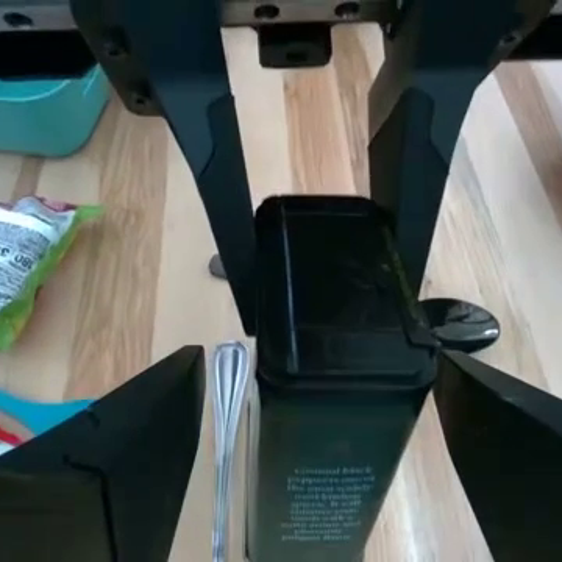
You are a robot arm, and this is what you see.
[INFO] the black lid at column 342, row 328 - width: 30 millimeters
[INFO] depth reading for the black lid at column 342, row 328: 90 millimeters
